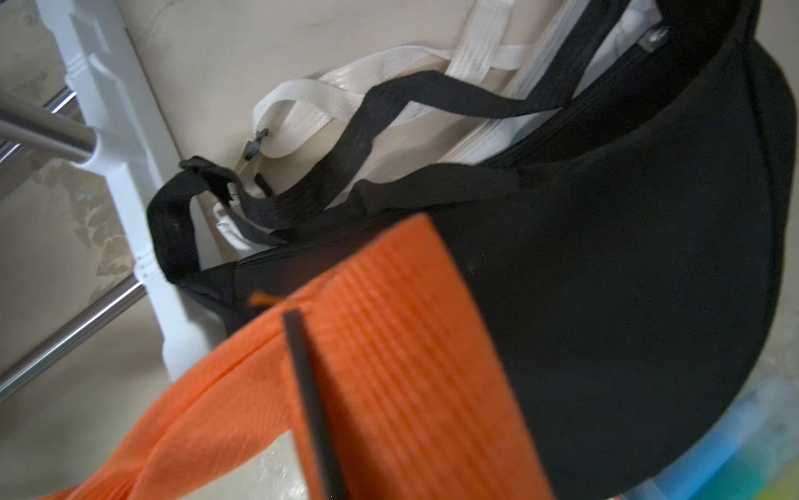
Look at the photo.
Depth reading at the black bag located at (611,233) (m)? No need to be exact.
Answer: 0.14 m
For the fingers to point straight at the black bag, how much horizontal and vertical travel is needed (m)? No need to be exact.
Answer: Right 0.11 m, then up 0.03 m
